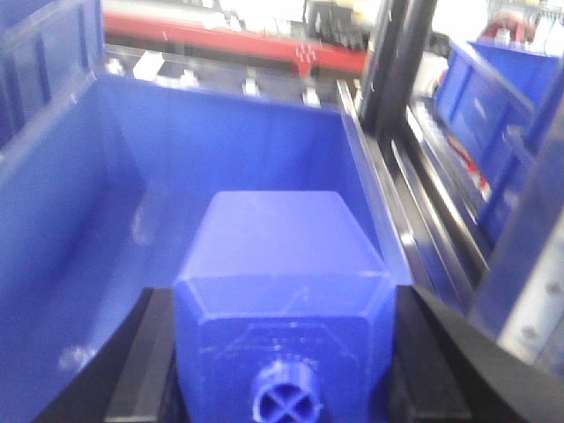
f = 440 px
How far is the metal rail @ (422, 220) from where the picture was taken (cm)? Approximately 72.7 cm.
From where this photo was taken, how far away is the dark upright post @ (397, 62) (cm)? Its depth is about 87.8 cm.
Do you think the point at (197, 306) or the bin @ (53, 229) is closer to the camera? It's the point at (197, 306).
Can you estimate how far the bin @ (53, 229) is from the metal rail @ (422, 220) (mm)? It's about 542 mm.
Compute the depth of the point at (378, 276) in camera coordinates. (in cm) Looks like 8.6 cm.
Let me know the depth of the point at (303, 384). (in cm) Roughly 7.7 cm from the viewpoint.
